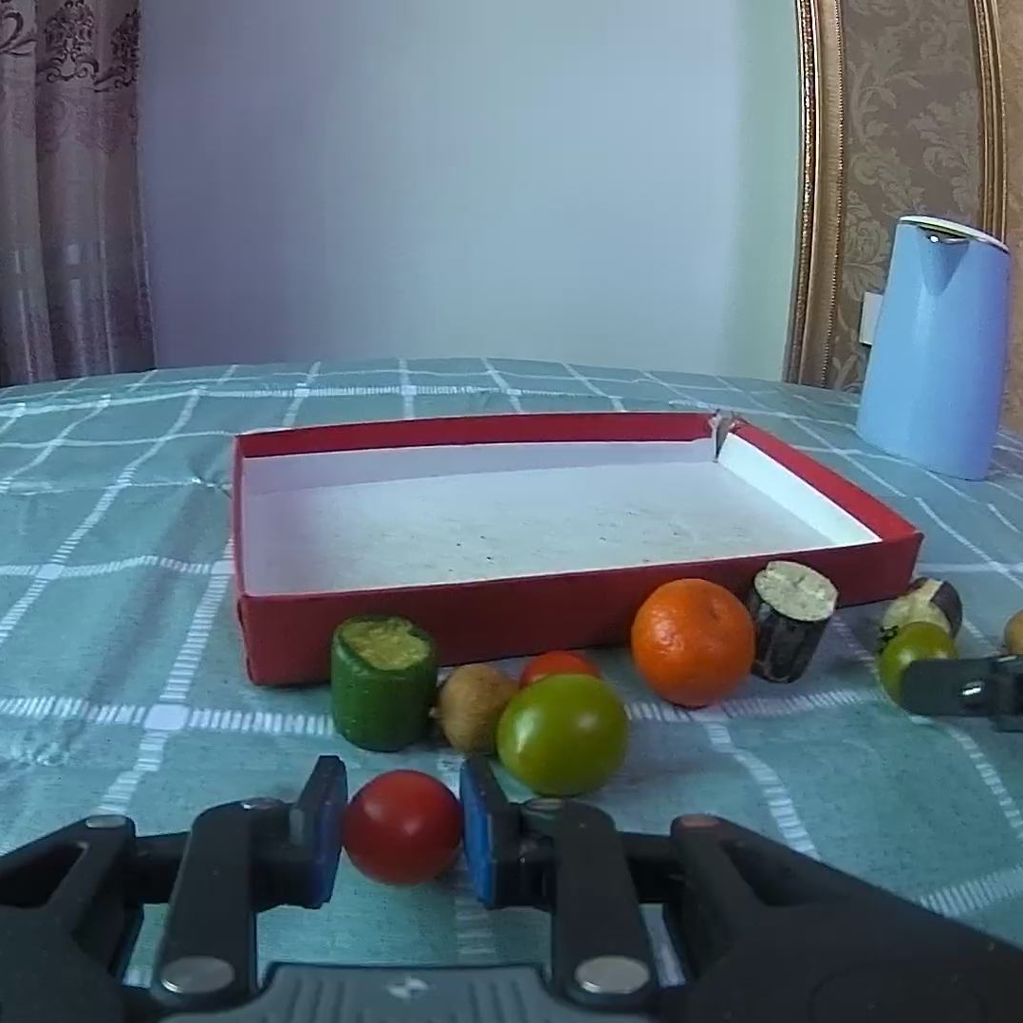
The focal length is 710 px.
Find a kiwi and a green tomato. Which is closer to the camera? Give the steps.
Kiwi: pixel (471, 705), depth ~ 20.0 cm
Green tomato: pixel (561, 734), depth ~ 17.6 cm
Compare the depths: 17.6 < 20.0
Answer: green tomato
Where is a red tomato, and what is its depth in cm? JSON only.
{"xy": [401, 824], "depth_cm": 13.3}
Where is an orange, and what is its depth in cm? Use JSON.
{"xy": [692, 641], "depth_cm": 21.8}
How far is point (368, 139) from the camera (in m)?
1.086
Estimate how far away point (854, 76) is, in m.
0.733
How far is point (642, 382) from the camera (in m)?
0.684
